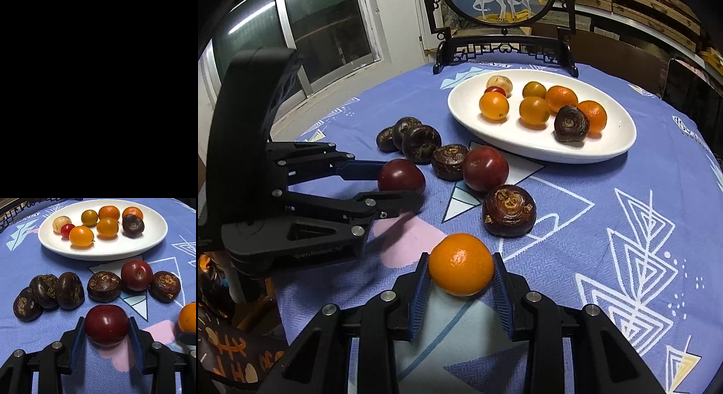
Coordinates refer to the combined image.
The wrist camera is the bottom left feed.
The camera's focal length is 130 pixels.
Give me the width of the dark red plum at (106, 324), please. Give it in centimeters.
Answer:
About 3.7 cm
From this vantage point, how far off is the dark red plum at (106, 324) in centimeters?
Answer:
About 9.8 cm
